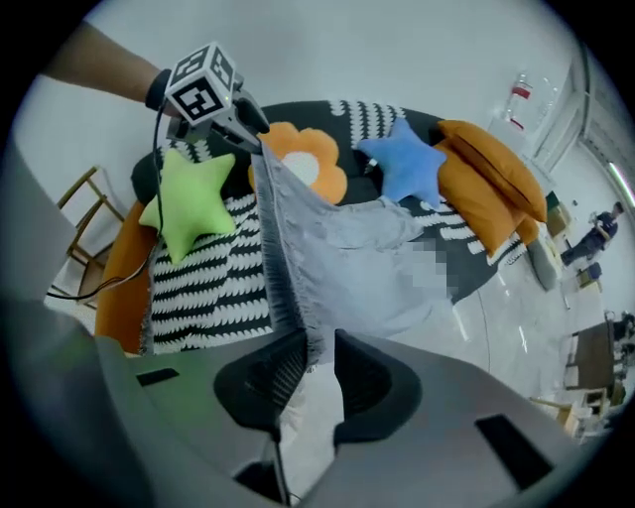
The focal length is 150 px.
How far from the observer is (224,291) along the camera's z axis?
35.1cm

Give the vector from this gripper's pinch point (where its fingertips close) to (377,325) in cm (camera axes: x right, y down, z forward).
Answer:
(13.1, 9.7, 18.0)

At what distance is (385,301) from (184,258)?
2.013 feet

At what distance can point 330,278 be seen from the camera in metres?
0.346

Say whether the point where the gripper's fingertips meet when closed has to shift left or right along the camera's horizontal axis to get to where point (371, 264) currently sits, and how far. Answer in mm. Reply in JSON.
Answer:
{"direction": "right", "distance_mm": 138}

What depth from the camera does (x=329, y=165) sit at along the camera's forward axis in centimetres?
46.4

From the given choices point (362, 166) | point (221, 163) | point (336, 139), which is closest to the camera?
point (221, 163)

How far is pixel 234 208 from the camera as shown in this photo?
0.488 metres

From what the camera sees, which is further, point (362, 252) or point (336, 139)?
point (336, 139)

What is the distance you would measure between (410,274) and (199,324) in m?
0.563

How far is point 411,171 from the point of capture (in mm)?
421

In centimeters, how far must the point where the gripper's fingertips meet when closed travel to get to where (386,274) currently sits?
29.5

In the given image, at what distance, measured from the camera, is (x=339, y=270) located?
1.132 ft

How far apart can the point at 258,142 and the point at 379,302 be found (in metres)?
0.405

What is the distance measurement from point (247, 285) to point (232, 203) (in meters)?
0.330

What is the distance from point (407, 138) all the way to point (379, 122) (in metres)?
0.129

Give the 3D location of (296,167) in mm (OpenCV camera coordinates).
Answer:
(-72, -283, 440)

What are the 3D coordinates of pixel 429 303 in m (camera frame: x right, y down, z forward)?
(0.296, 0.130, 0.338)

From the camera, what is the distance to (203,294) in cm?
35.3

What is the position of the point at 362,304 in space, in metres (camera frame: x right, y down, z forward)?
(0.096, 0.107, 0.309)

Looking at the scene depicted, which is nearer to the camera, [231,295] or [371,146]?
[231,295]

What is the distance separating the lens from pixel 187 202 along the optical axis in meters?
0.348

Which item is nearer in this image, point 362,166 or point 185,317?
point 185,317

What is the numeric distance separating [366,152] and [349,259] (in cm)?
39.8

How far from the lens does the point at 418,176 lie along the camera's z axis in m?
0.426

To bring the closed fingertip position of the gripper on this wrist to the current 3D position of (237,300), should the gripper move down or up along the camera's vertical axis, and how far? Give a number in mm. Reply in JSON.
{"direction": "down", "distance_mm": 61}

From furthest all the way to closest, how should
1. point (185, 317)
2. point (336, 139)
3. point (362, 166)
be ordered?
1. point (362, 166)
2. point (336, 139)
3. point (185, 317)
